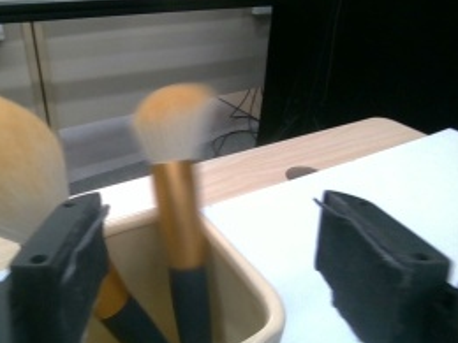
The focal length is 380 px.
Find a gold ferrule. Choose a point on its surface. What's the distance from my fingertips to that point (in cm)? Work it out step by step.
Where the fingertips would meet: at (207, 220), depth ≈ 11.4 cm
Gold ferrule: at (175, 189), depth ≈ 15.9 cm
Ahead = object depth - fingertip depth = 15.9 - 11.4 = 4.5 cm
Right of the fingertips ≈ -1.0 cm
Down from the fingertips ≈ -1.0 cm
Straight-line distance = √(ahead² + right² + down²) = √(4.5² + (-1.0)² + (-1.0)²) = 4.7 cm
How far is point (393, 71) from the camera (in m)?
1.176
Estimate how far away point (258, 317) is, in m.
0.143
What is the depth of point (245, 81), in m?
1.792
